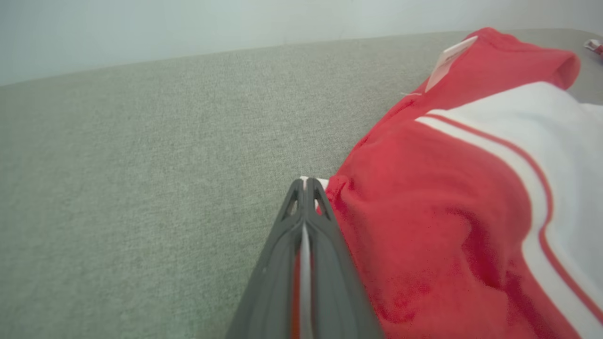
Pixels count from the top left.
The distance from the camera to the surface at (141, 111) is 17.7 cm.
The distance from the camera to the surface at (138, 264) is 11.3 cm.
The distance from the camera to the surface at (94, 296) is 10.4 cm.
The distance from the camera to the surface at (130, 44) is 33.6 cm.
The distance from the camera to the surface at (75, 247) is 11.5 cm.
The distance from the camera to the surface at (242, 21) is 35.7 cm.
